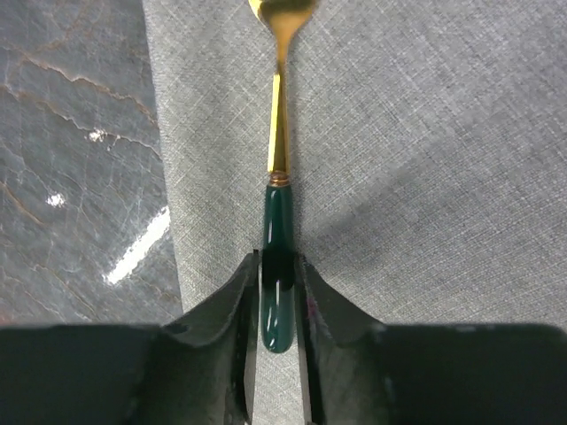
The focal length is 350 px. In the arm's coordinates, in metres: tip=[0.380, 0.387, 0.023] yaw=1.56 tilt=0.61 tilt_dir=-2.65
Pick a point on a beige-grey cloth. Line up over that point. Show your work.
Beige-grey cloth: at (428, 104)
Where the gripper would land: (277, 261)
Error right in the picture ~ 0.052 m
Error up in the picture ~ 0.065 m
Picture right, in the arm's axes = (cos(yaw), sin(yaw)) = (cos(1.56), sin(1.56)) = (0.011, 1.000)
Picture up, in the arm's axes = (-sin(yaw), cos(yaw)) = (-1.000, 0.011)
Move = error right * picture right + error up * picture up = 0.052 * (0.011, 1.000) + 0.065 * (-1.000, 0.011) = (-0.064, 0.053) m
Target = tip + move = (0.380, 0.387) + (-0.064, 0.053) = (0.316, 0.440) m
Length of the move = sqrt((-0.064)**2 + 0.053**2) = 0.083 m
Lined up before the move (within 0.02 m)? 0.083 >= 0.02, so no
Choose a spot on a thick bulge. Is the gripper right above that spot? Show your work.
Thick bulge: at (276, 316)
Where the gripper would land: (277, 261)
Error right in the picture ~ 0.001 m
Error up in the picture ~ -0.023 m
Picture right, in the arm's axes = (cos(yaw), sin(yaw)) = (cos(1.56), sin(1.56)) = (0.011, 1.000)
Picture up, in the arm's axes = (-sin(yaw), cos(yaw)) = (-1.000, 0.011)
Move = error right * picture right + error up * picture up = 0.001 * (0.011, 1.000) + (-0.023) * (-1.000, 0.011) = (0.023, 0.001) m
Target = tip + move = (0.380, 0.387) + (0.023, 0.001) = (0.403, 0.388) m
Length of the move = sqrt(0.023**2 + 0.001**2) = 0.023 m
Lined up (within 0.02 m)? 0.023 >= 0.02, so no
